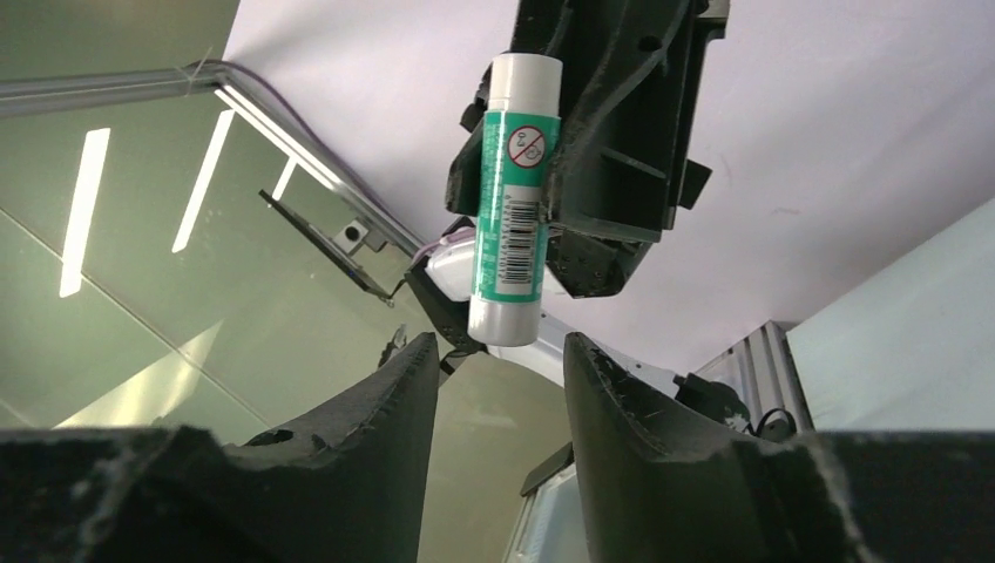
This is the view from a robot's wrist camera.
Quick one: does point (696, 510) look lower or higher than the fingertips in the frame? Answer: lower
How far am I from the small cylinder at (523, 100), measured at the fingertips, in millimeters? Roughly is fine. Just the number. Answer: 68
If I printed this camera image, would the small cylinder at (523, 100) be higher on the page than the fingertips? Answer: yes
